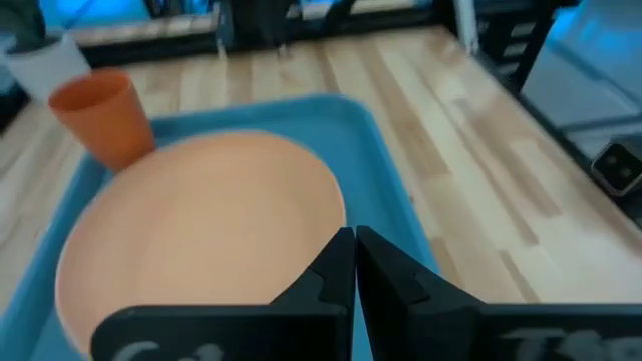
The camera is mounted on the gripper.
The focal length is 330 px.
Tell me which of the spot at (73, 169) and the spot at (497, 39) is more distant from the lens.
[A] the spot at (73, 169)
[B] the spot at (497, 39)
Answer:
[B] the spot at (497, 39)
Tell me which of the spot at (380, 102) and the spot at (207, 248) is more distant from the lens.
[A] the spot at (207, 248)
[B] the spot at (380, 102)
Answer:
[B] the spot at (380, 102)
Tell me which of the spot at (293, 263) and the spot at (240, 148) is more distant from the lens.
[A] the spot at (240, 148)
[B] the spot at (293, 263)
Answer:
[A] the spot at (240, 148)
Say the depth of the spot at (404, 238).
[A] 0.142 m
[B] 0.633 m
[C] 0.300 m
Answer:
[C] 0.300 m
